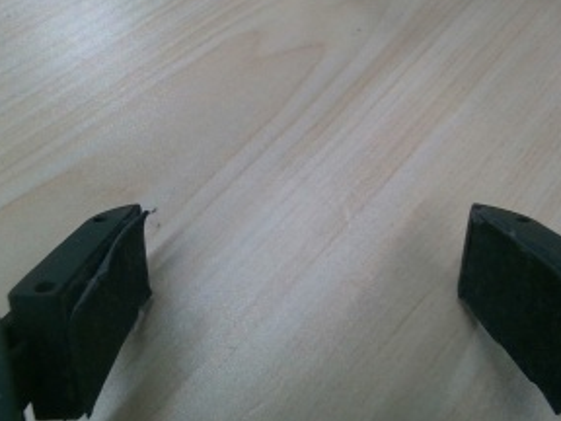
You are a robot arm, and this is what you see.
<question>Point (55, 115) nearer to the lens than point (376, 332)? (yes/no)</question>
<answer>No</answer>
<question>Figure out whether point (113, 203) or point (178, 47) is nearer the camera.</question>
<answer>Point (113, 203)</answer>
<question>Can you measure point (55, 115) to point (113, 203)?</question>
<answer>Approx. 39mm</answer>
